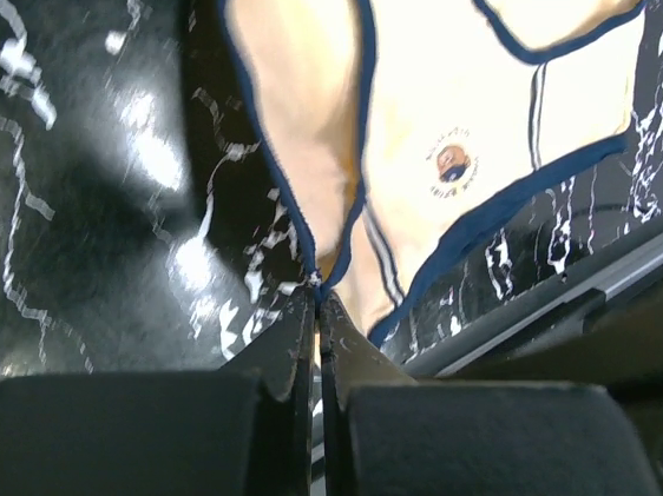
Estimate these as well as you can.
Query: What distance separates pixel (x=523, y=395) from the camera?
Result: 1.3 inches
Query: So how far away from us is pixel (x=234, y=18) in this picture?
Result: 6.8 inches
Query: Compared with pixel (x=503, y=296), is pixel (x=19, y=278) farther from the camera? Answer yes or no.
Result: no
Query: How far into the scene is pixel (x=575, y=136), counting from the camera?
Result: 11.7 inches
